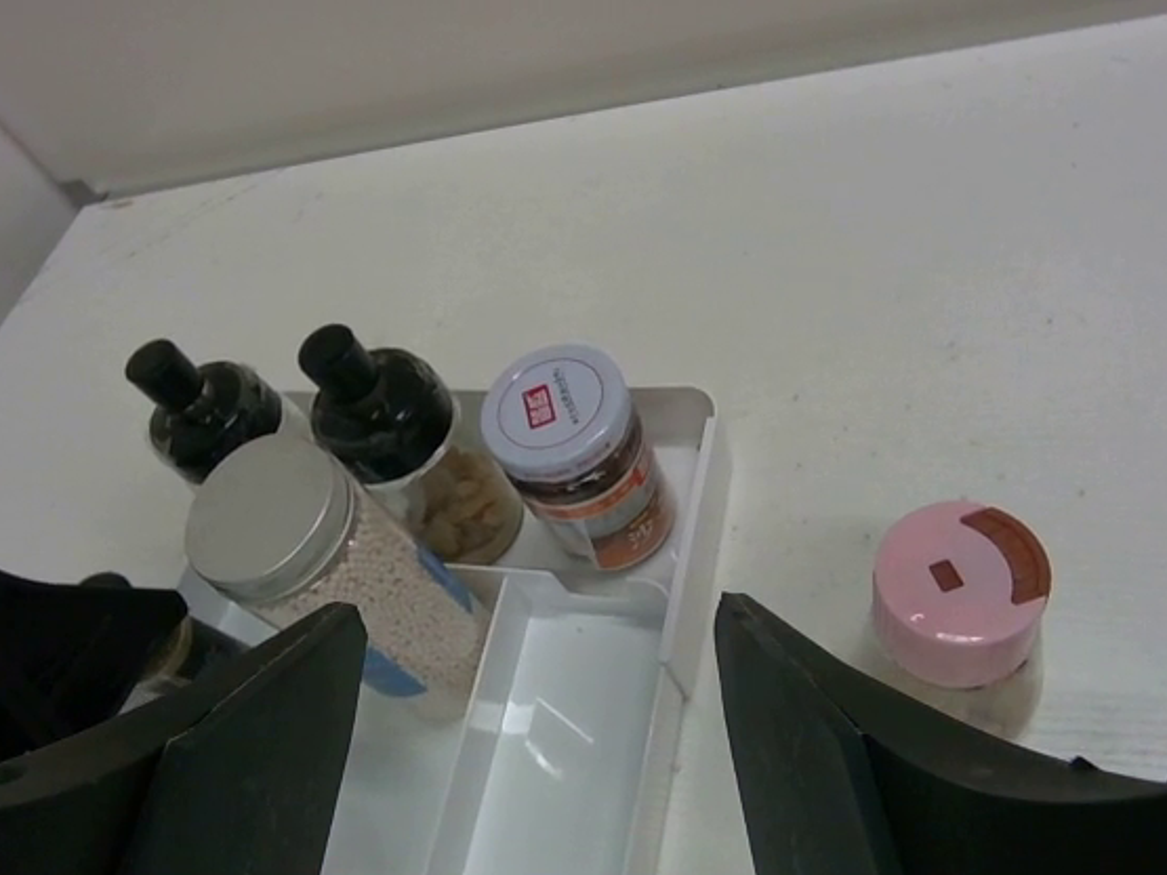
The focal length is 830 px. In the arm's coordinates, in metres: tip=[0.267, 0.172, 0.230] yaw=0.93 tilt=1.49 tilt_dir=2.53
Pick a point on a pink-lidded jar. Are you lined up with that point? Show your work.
Pink-lidded jar: at (961, 566)
Where the gripper would land if lowered vertically: (738, 861)
Gap right in the picture: about 0.088 m
Gap up in the picture: about 0.051 m
Picture right, in the arm's axes = (cos(yaw), sin(yaw)) = (cos(0.93), sin(0.93)) = (0.598, 0.802)
Picture up, in the arm's axes = (-sin(yaw), cos(yaw)) = (-0.802, 0.598)
Move = gap right * picture right + gap up * picture up = 0.088 * (0.598, 0.802) + 0.051 * (-0.802, 0.598) = (0.012, 0.101) m
New position = tip + move = (0.267, 0.172) + (0.012, 0.101) = (0.279, 0.273) m
Length of the move = sqrt(0.012^2 + 0.101^2) = 0.102 m
Lined up (within 0.02 m)? 0.102 >= 0.02, so no
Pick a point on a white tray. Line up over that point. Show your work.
White tray: at (512, 823)
Where the gripper would land if lowered vertically: (738, 861)
Gap right in the picture: about -0.091 m
Gap up in the picture: about 0.022 m
Picture right, in the arm's axes = (cos(yaw), sin(yaw)) = (cos(0.93), sin(0.93)) = (0.598, 0.802)
Picture up, in the arm's axes = (-sin(yaw), cos(yaw)) = (-0.802, 0.598)
Move = gap right * picture right + gap up * picture up = -0.091 * (0.598, 0.802) + 0.022 * (-0.802, 0.598) = (-0.072, -0.060) m
New position = tip + move = (0.267, 0.172) + (-0.072, -0.060) = (0.195, 0.112) m
Length of the move = sqrt((-0.072)^2 + (-0.060)^2) = 0.094 m
Lined up to begin with (within 0.02 m)? 0.094 >= 0.02, so no
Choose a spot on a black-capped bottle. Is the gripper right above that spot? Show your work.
Black-capped bottle: at (217, 407)
Where the gripper would land if lowered vertically: (738, 861)
Gap right in the picture: about -0.187 m
Gap up in the picture: about 0.181 m
Picture right, in the arm's axes = (cos(yaw), sin(yaw)) = (cos(0.93), sin(0.93)) = (0.598, 0.802)
Picture up, in the arm's axes = (-sin(yaw), cos(yaw)) = (-0.802, 0.598)
Move = gap right * picture right + gap up * picture up = -0.187 * (0.598, 0.802) + 0.181 * (-0.802, 0.598) = (-0.257, -0.042) m
New position = tip + move = (0.267, 0.172) + (-0.257, -0.042) = (0.010, 0.130) m
Length of the move = sqrt((-0.257)^2 + (-0.042)^2) = 0.260 m
Lined up (within 0.02 m)? 0.260 >= 0.02, so no
